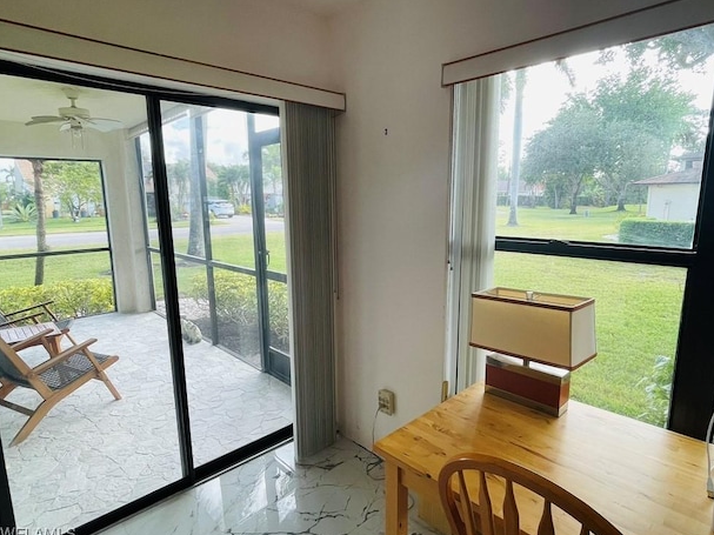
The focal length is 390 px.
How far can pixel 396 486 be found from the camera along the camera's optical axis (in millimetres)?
1268

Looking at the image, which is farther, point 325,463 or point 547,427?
point 325,463

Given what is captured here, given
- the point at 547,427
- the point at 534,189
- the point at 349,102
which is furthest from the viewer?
the point at 349,102

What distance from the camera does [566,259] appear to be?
5.30 feet

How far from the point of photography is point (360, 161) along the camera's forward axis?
6.91ft

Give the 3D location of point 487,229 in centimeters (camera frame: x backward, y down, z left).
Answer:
(-170, -17, -58)

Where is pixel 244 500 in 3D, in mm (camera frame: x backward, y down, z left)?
(-1951, 1172, 568)

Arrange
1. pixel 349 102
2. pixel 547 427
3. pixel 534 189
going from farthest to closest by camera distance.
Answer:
pixel 349 102 → pixel 534 189 → pixel 547 427

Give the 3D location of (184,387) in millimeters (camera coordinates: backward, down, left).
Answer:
(-2002, 618, 890)

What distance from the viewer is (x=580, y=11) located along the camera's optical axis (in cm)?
130

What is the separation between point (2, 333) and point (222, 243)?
992 millimetres

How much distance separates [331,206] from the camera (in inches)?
87.1

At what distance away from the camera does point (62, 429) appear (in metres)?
1.92

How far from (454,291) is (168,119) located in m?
1.58

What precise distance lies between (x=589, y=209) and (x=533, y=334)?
23.3 inches

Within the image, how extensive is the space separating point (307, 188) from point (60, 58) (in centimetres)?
110

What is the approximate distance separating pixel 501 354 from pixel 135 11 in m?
1.94

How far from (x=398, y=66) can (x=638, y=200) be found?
1.20m

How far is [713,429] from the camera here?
51.9 inches

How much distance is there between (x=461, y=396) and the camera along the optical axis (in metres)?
1.57

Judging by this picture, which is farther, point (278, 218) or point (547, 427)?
point (278, 218)

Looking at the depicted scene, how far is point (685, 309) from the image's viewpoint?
1.33 metres

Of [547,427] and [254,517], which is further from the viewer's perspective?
[254,517]
